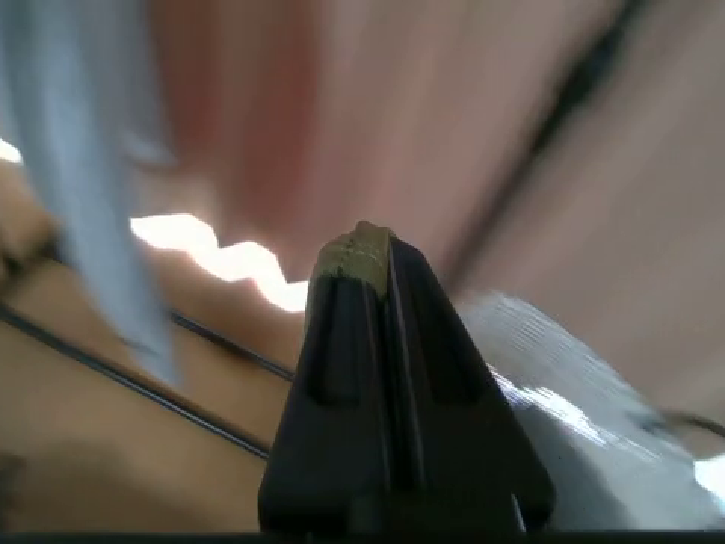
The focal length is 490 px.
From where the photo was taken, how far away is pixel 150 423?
84.7 centimetres

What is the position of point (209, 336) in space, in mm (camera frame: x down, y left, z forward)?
(130, 307, 965)

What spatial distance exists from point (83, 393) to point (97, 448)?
10.4 cm

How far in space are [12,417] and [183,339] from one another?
0.310 meters

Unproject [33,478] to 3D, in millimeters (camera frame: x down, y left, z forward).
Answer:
(333, 530, 752)

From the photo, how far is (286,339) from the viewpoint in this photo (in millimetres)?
1009

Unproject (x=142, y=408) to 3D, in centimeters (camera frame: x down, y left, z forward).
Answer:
(24.7, 39.6, 85.7)

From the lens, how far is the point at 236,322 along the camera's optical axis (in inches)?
39.74

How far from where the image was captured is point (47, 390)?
2.729 feet

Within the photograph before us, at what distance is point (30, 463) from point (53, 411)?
8.7 cm

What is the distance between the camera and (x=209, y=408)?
891 mm

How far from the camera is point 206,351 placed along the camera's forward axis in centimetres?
94.9

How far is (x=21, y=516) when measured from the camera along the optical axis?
717 millimetres

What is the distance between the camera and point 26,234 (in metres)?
0.995

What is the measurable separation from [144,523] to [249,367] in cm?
31.7

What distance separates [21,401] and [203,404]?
307 millimetres

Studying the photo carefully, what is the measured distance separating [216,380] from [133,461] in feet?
0.649

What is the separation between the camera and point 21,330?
88.0 cm
